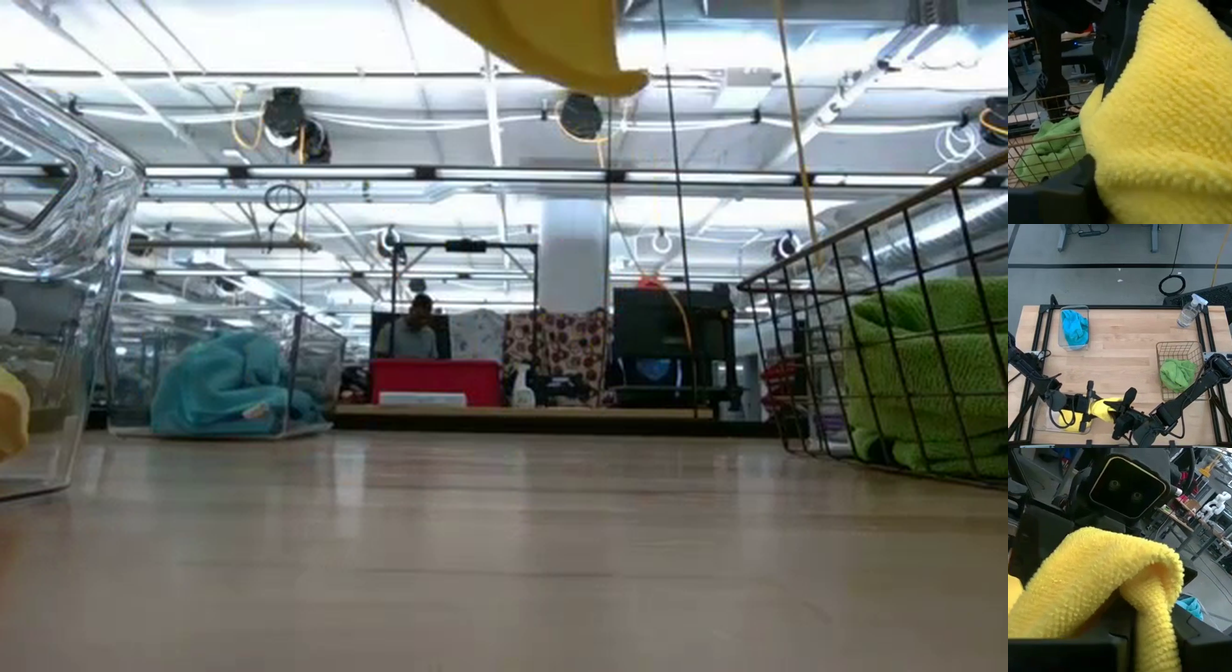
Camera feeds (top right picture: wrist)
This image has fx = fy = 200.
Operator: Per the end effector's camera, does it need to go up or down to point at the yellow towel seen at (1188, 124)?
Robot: up
